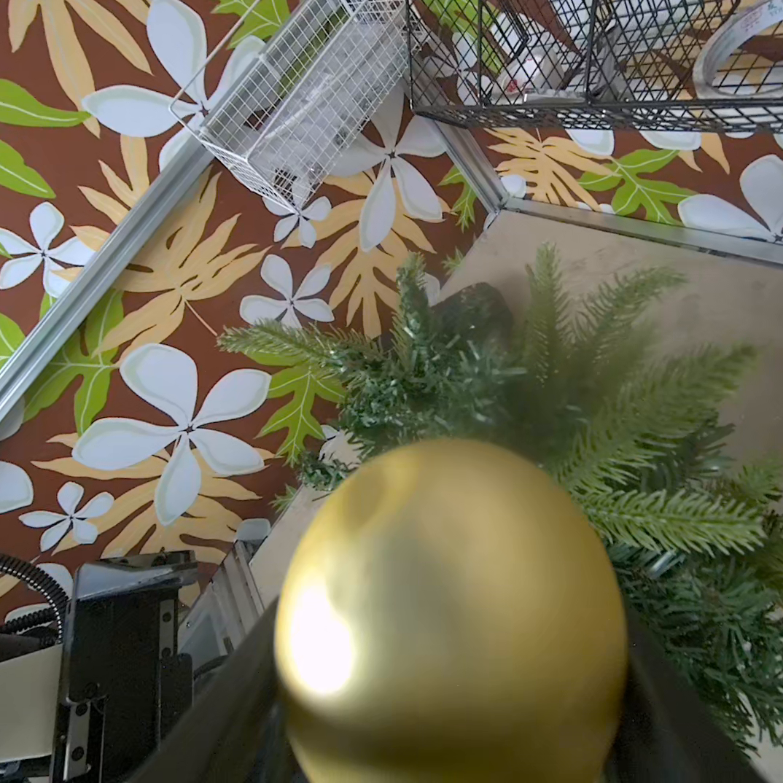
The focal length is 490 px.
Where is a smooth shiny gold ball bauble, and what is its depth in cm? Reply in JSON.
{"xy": [450, 635], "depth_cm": 6.9}
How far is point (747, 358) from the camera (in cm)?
12.8
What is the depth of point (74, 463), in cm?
65.7
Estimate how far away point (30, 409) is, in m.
0.609
